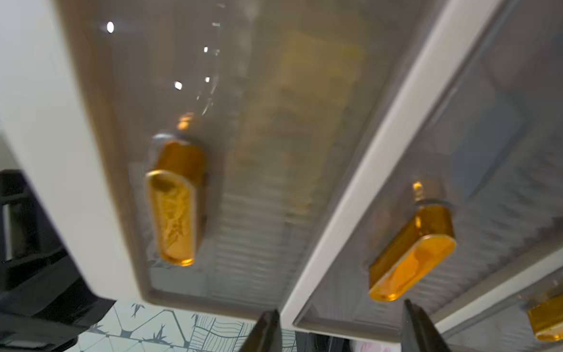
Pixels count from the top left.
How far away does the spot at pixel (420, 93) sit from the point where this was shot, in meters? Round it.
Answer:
0.06 meters
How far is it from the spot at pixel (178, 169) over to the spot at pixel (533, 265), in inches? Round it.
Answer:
5 inches
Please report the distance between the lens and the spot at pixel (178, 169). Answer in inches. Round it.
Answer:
3 inches
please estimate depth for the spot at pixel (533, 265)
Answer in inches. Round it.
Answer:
4 inches
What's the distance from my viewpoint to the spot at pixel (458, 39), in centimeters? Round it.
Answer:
5 centimeters
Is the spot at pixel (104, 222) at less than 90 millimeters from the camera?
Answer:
No
